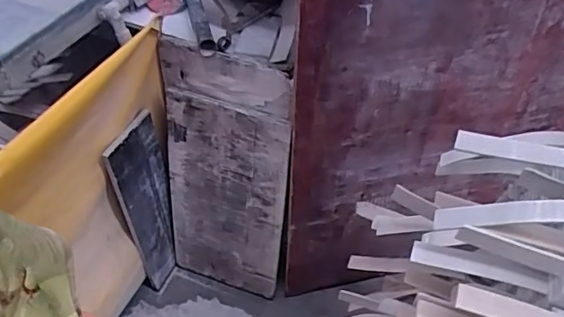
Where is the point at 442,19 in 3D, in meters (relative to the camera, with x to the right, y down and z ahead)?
(0.326, -0.283, 1.019)

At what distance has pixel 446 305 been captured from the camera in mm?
763

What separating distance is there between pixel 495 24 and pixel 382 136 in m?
0.335

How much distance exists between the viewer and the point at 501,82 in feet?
3.794

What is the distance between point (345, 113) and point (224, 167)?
324 mm

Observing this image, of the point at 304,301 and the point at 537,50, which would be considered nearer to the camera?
the point at 537,50

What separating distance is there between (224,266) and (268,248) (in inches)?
7.05

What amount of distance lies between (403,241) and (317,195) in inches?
10.97

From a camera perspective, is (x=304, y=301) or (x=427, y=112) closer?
(x=427, y=112)

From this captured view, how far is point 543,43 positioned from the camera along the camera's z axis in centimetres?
112.8

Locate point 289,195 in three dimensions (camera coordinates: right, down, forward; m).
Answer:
(0.019, 0.090, 1.208)

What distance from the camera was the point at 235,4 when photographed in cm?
112.9

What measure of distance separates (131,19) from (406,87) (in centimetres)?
63.2

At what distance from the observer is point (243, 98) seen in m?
1.115

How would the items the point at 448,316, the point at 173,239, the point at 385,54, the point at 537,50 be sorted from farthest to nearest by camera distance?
the point at 173,239 → the point at 537,50 → the point at 385,54 → the point at 448,316

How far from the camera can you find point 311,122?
40.97 inches

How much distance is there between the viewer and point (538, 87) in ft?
3.929

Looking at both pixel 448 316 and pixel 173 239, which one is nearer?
pixel 448 316

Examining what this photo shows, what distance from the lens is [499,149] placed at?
0.703 meters

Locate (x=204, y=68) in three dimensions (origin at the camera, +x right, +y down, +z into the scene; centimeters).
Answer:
(-17.0, -19.9, 110.7)

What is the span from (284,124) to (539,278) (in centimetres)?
58.2

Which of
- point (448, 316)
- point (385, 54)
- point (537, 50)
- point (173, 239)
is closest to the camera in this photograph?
point (448, 316)

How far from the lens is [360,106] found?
110.2 cm
